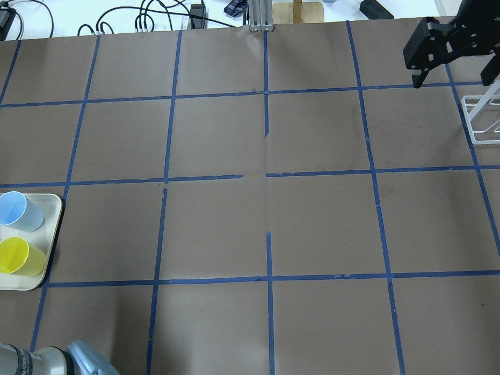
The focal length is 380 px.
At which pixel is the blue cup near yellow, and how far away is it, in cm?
(12, 208), 83.9 cm
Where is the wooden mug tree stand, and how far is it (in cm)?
(297, 11), 114.1 cm
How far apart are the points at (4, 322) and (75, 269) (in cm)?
16.7
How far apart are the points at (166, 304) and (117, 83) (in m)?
0.616
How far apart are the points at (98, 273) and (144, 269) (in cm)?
10.1
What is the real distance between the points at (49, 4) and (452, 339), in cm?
153.3
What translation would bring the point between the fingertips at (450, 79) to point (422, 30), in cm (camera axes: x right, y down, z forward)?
-7.3, -3.2, -8.3
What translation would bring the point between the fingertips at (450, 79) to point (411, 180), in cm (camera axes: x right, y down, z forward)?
9.1, 13.6, 35.5
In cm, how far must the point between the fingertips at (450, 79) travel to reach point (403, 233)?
39.8
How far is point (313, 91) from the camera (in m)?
0.978
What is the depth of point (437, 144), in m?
0.894
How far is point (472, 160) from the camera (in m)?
0.870
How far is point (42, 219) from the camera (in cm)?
85.4
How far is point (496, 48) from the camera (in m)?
0.418
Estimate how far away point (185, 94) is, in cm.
99.2
